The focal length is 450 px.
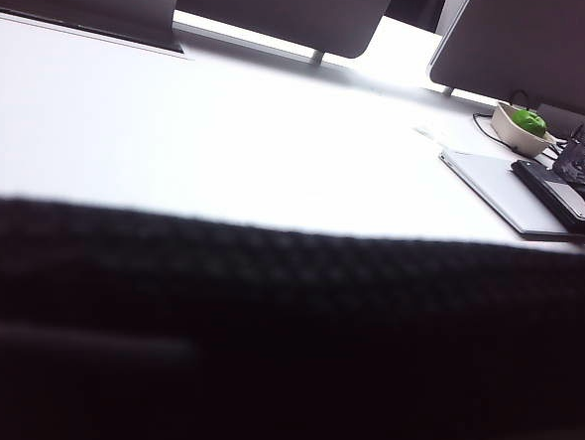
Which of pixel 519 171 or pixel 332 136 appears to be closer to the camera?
pixel 332 136

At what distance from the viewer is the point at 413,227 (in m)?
0.545

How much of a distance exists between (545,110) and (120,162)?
1.164 metres

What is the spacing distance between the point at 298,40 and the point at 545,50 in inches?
25.44

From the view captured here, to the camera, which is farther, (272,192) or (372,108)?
(372,108)

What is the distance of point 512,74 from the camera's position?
1.124m

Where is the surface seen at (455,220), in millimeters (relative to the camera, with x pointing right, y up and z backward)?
(218, -1, -601)

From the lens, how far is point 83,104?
1.605 ft

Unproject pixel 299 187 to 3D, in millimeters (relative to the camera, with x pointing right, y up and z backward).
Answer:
(9, 38, -521)

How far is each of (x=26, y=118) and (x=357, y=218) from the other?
0.349 m

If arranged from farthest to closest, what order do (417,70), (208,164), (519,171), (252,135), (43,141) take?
1. (417,70)
2. (519,171)
3. (252,135)
4. (208,164)
5. (43,141)

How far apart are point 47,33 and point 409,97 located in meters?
0.711

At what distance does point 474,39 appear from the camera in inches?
40.83

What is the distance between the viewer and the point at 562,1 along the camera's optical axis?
1.022 metres

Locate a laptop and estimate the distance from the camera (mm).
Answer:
(509, 190), 755 mm

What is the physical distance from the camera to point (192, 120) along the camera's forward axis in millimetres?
551

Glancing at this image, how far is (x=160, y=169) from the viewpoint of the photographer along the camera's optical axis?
1.472ft

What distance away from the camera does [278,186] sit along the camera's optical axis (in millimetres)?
505
